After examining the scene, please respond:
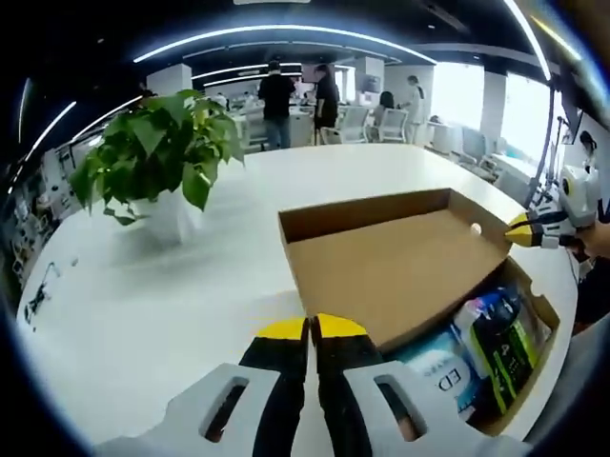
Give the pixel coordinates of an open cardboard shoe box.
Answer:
(543, 309)

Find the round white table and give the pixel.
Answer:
(143,305)

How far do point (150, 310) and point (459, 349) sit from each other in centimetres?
44.1

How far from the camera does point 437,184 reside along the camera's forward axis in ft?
1.94

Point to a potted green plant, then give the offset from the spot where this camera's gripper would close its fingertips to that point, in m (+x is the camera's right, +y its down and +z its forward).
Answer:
(157, 143), offset (-0.192, -0.156, 0.057)

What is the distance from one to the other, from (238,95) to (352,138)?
15.379 ft

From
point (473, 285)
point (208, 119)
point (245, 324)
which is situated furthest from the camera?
point (208, 119)

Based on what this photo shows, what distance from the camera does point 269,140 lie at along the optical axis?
255.8cm

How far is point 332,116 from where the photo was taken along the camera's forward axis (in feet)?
7.76

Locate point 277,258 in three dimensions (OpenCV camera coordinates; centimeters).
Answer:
(-5.8, 5.3, 33.3)

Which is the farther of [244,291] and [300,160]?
[300,160]

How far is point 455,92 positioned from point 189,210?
5.81 metres

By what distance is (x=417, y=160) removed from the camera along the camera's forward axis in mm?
805

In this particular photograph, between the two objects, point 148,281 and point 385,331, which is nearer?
point 385,331

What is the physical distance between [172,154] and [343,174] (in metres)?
0.50

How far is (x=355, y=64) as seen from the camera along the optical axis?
467.0 centimetres

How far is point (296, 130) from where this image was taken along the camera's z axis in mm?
2686

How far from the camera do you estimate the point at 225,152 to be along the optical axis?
0.37m

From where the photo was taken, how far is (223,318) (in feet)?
0.78

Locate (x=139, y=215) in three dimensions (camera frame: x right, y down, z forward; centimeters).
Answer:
(-30.5, -2.0, 25.8)
